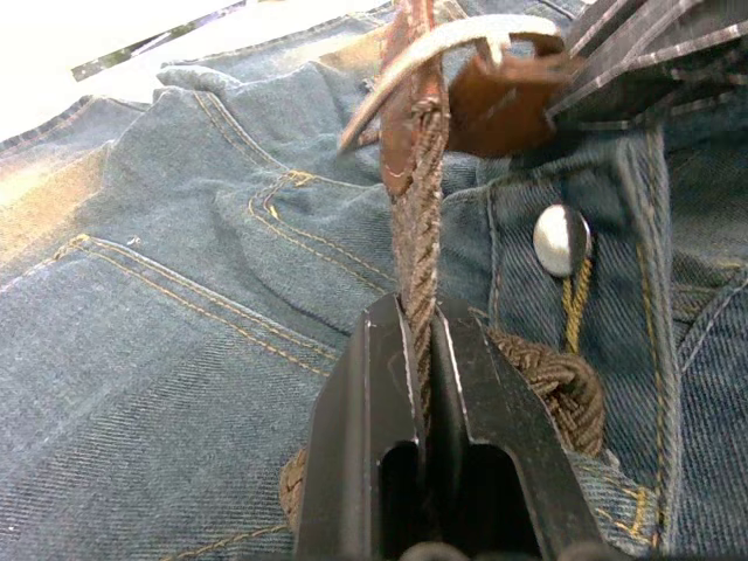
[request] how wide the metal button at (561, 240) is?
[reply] approx. 16 mm
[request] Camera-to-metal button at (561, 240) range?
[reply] approx. 114 mm
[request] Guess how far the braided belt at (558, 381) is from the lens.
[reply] approx. 98 mm
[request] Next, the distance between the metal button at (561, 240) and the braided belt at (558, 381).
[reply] approx. 36 mm
